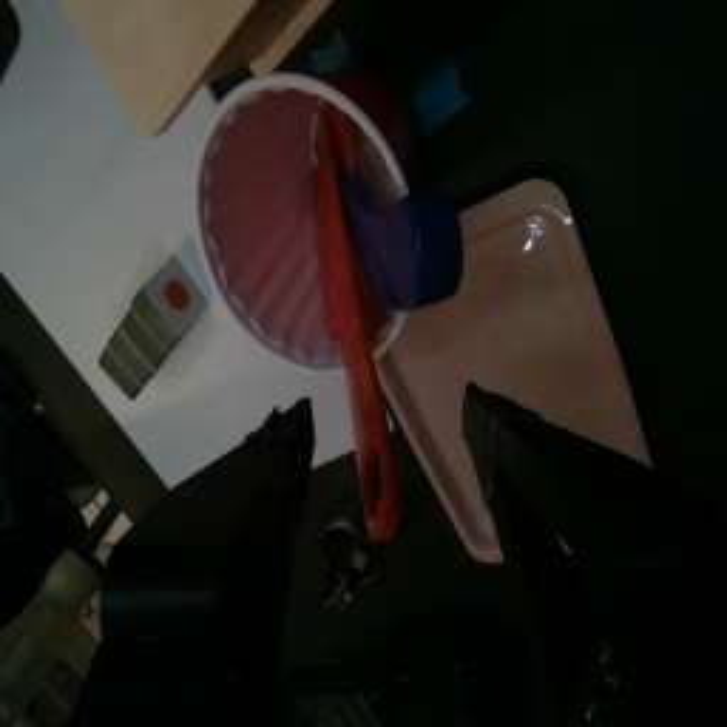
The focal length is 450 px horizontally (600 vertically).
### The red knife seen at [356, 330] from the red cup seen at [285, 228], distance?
About 97 mm

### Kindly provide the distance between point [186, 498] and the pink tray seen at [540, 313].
About 252 mm

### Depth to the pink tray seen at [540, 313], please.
About 286 mm

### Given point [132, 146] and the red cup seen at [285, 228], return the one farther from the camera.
Point [132, 146]

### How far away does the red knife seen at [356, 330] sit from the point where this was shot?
About 165 mm

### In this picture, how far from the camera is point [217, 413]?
About 402 mm

